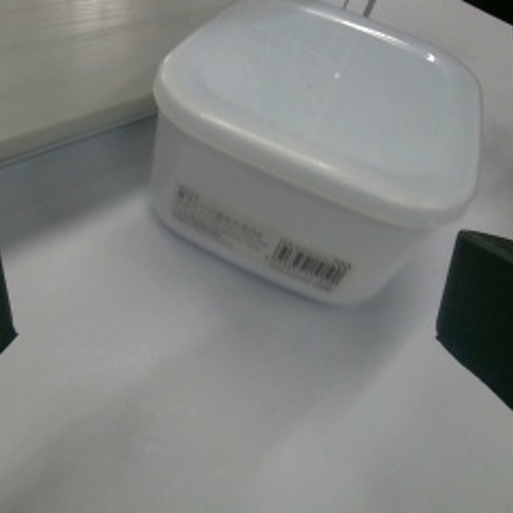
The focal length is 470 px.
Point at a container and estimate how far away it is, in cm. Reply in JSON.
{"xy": [319, 112], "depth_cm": 15.8}
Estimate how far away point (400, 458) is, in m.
0.15
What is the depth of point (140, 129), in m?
0.24
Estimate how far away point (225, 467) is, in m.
0.14
